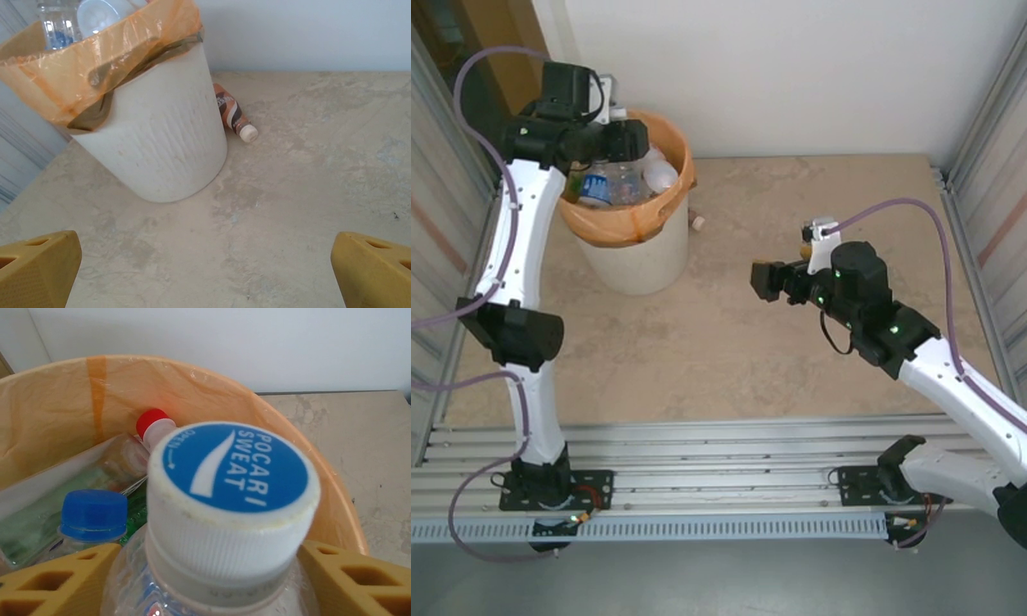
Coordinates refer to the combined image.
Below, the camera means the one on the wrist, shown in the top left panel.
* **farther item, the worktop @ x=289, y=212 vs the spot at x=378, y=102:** spot at x=378, y=102
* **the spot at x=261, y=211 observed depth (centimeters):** 39.1
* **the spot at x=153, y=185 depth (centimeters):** 39.4
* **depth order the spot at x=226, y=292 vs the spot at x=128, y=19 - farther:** spot at x=226, y=292
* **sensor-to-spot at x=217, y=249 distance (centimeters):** 37.3
